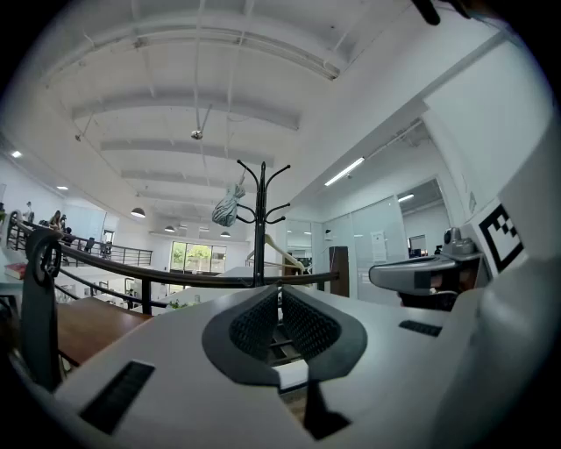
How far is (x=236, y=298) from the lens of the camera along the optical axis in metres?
0.080

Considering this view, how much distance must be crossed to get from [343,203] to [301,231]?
1598 mm

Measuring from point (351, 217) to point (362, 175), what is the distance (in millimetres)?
1164

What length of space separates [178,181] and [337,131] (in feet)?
15.681

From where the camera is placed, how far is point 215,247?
6667mm

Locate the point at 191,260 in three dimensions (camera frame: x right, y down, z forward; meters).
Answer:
(-4.743, 2.011, 6.197)

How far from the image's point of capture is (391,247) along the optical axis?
7.484ft

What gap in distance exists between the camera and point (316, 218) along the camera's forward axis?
446.1 cm

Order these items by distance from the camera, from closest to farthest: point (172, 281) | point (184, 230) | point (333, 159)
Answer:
point (172, 281)
point (333, 159)
point (184, 230)

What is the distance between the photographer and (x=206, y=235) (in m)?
6.585

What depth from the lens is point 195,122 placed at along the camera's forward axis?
209.9 cm

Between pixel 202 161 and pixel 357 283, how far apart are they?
5.362 m

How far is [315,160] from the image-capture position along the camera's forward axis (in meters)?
1.783

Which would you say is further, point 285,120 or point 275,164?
point 275,164

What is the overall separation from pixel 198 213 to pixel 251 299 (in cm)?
727.8

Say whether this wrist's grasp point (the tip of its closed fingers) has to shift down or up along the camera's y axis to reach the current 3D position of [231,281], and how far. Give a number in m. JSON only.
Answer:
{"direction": "down", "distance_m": 0.350}

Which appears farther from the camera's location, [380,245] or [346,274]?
[380,245]

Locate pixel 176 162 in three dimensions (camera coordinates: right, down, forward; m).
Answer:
(-3.035, -1.763, 3.111)

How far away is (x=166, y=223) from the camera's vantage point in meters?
5.769

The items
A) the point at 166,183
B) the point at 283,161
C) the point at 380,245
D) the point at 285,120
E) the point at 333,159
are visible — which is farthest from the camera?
the point at 166,183

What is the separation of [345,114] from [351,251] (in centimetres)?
314.8

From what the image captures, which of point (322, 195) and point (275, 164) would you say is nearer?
point (275, 164)

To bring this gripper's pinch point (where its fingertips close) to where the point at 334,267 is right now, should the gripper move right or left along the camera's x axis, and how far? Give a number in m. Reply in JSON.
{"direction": "right", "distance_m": 0.560}

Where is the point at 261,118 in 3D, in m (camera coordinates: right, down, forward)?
(-0.340, -1.922, 2.070)

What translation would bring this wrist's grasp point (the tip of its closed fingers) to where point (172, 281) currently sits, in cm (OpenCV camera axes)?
(-76.6, 36.5, 62.4)

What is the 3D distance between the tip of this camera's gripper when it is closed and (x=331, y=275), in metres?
1.294

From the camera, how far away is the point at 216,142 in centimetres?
273.9
